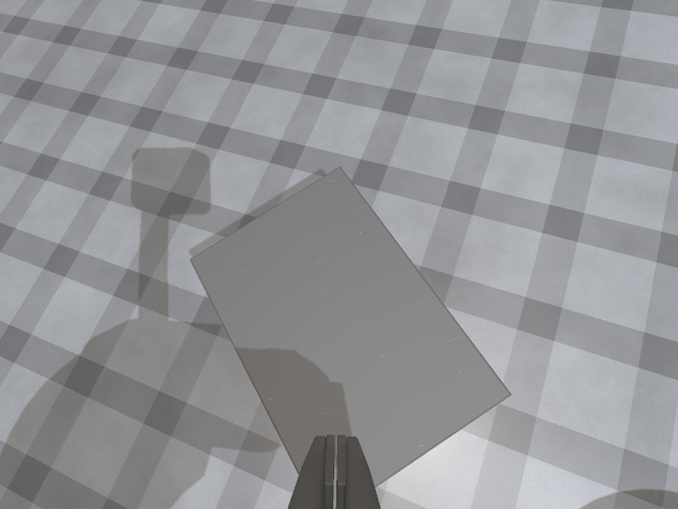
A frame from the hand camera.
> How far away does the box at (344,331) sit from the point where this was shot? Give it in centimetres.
20.6cm
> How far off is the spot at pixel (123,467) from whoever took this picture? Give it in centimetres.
22.9cm
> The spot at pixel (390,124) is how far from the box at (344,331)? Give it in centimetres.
13.7cm
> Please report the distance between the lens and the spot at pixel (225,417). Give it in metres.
0.230m
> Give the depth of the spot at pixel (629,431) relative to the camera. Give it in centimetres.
20.1cm
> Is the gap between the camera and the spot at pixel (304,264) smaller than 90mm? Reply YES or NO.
NO
